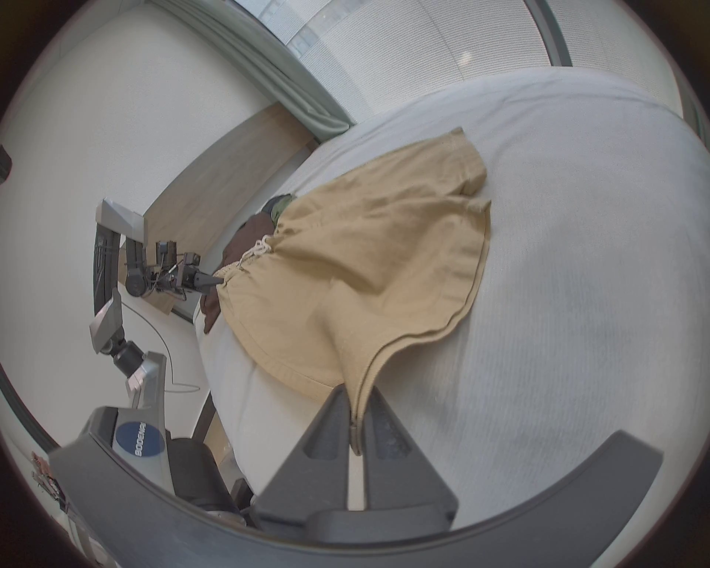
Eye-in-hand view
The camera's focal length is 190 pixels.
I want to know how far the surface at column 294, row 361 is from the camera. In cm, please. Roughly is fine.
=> Maybe 17 cm.
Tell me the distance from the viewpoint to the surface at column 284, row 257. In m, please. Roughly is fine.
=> Depth: 0.28 m.
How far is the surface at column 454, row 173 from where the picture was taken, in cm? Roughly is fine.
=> About 19 cm.
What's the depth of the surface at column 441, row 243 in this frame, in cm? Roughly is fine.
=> Looks like 15 cm.
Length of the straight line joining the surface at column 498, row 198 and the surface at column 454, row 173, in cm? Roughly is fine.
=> That's roughly 6 cm.
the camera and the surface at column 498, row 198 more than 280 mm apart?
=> No
